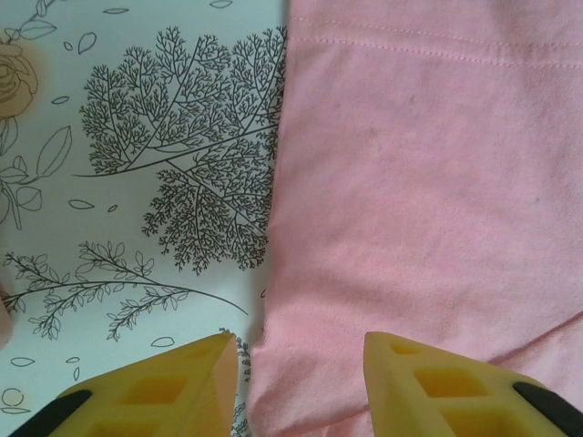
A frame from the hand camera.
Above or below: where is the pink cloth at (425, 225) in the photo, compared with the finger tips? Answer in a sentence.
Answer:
In the photo, the pink cloth at (425, 225) is above the finger tips.
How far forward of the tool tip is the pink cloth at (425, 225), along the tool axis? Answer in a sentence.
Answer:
Projected onto the approach axis, the distance from the fingertips to the pink cloth at (425, 225) comes to 0.054 meters.
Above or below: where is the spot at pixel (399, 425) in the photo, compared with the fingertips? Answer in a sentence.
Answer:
The spot at pixel (399, 425) appears below the fingertips in the photo.
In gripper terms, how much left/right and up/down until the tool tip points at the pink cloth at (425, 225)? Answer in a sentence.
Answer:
Aiming the tool tip at the pink cloth at (425, 225) without moving forward requires 0.049 meters to the right and 0.009 meters up.
